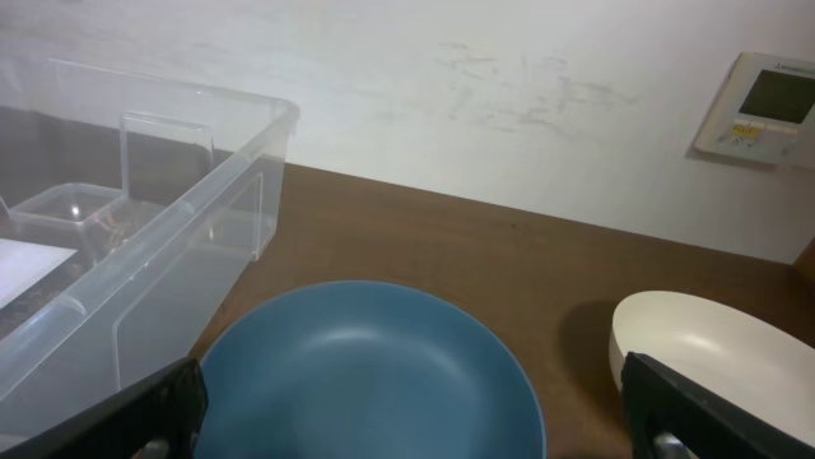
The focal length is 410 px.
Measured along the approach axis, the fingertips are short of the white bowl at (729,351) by 22.7 cm.
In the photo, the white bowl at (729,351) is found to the right of the gripper.
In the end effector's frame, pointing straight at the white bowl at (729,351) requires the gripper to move down.
